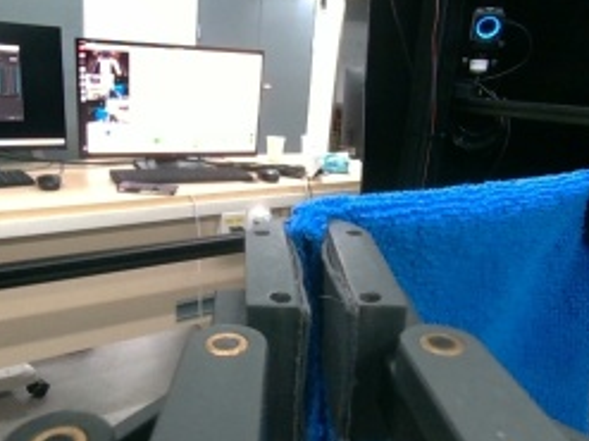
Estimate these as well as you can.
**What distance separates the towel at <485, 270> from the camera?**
16.2 cm

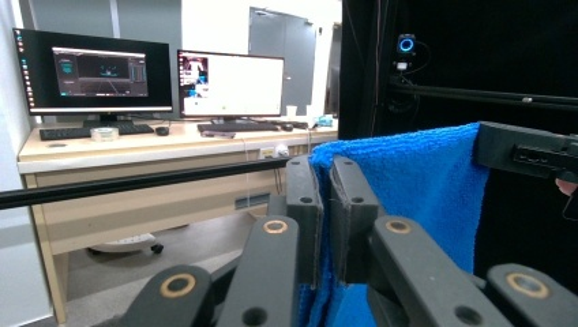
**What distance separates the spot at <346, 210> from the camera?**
7.4 cm

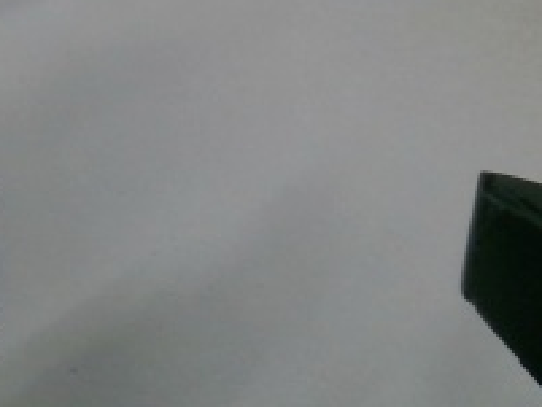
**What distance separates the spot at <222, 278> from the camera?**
13.8 cm

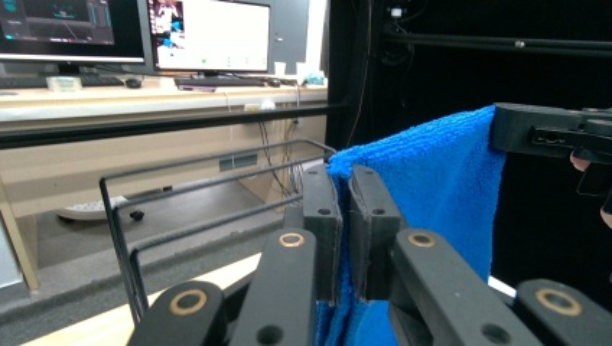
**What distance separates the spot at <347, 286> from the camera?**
9.0 cm

